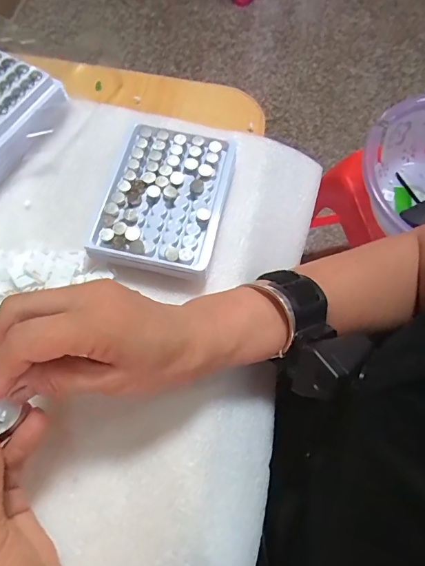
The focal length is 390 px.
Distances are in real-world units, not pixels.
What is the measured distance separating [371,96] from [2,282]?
1.566 metres

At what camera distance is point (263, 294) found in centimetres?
27.4

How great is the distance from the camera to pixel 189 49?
5.142ft

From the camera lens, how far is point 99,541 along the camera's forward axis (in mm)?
248

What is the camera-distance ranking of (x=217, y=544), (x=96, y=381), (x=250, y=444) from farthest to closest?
(x=250, y=444), (x=217, y=544), (x=96, y=381)

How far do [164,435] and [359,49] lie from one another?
1.763 m

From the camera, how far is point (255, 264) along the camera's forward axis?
33.1 cm

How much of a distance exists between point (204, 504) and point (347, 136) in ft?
4.537

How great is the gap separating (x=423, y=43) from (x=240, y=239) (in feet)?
5.164

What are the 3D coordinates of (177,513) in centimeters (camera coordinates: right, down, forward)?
(-2.3, 15.0, 25.4)

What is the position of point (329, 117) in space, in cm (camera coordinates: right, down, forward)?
(42.0, -59.3, 141.3)

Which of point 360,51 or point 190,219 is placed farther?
point 360,51

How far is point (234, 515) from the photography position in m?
0.265

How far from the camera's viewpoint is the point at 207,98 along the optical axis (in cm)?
41.7

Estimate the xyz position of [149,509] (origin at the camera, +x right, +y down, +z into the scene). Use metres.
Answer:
(-0.041, 0.148, 0.254)

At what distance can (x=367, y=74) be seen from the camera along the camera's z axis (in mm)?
1483

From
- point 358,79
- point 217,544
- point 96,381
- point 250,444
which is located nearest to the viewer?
point 96,381

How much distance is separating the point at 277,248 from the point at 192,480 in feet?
0.646

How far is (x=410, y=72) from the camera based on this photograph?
4.936 ft

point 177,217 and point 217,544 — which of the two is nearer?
point 217,544

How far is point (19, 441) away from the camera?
22.0 centimetres

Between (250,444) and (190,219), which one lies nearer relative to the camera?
(250,444)

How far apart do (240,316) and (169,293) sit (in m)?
0.081
